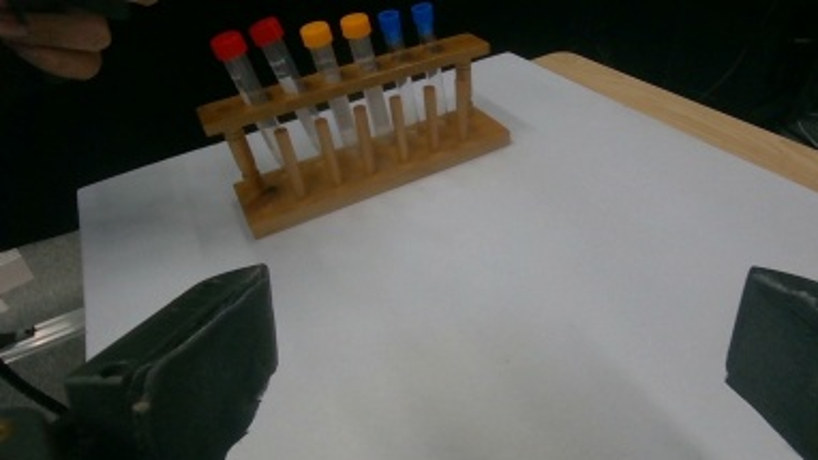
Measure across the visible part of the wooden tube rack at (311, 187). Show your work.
True size: about 20.2 cm
Edge pixels: (240, 168), (470, 102)
Size in the image = sqrt((470 - 240)^2 + (168 - 102)^2) = 239 px
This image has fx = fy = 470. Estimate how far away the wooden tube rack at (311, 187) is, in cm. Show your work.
Distance from the camera = focal length * true size / size in the image = 470 * 20.2 / 239 = 39.7 cm
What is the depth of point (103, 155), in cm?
85.4
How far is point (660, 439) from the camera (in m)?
0.226
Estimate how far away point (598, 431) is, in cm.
23.2
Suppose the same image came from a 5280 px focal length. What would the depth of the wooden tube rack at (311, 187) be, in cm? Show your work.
Distance from the camera = focal length * true size / size in the image = 5280 * 20.2 / 239 = 446.3 cm
